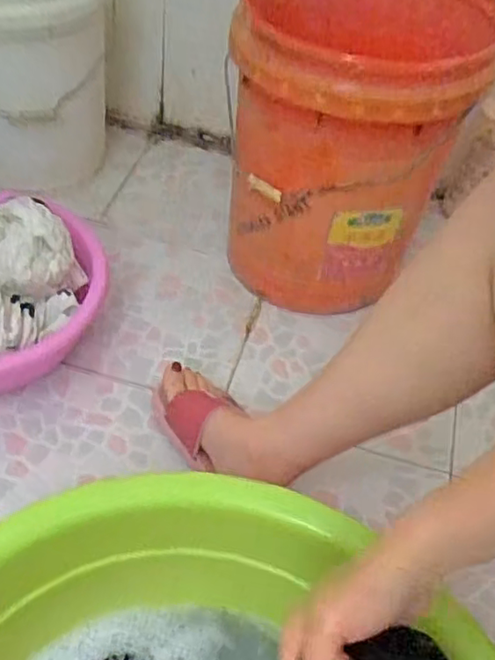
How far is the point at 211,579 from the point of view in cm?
55.0

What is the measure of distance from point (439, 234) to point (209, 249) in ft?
1.321

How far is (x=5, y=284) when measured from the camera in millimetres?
742

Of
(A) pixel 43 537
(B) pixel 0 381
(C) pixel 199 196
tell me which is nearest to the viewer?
(A) pixel 43 537

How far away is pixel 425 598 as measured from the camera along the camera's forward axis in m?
0.381

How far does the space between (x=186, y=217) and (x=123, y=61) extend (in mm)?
269

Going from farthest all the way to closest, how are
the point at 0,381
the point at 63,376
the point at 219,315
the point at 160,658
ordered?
the point at 219,315 > the point at 63,376 > the point at 0,381 > the point at 160,658

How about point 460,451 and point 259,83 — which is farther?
point 460,451

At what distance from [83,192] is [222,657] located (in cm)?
77.7

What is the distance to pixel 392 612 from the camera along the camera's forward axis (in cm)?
35.2

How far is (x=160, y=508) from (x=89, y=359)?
377mm

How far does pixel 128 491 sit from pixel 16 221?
0.391 m

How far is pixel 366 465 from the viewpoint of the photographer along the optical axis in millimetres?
780

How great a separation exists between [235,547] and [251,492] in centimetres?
5.5

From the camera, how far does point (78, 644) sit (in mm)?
531

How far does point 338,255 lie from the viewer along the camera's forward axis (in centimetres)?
86.2

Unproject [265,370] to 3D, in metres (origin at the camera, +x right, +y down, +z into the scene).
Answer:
(0.024, 0.056, 0.851)

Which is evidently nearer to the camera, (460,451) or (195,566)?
(195,566)

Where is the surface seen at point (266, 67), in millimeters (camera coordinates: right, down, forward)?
(18, -274, 715)

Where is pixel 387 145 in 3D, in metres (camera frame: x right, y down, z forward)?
(0.148, -0.194, 0.726)

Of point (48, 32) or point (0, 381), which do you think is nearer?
point (0, 381)

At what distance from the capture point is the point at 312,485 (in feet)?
2.452

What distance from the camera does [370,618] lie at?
348 millimetres
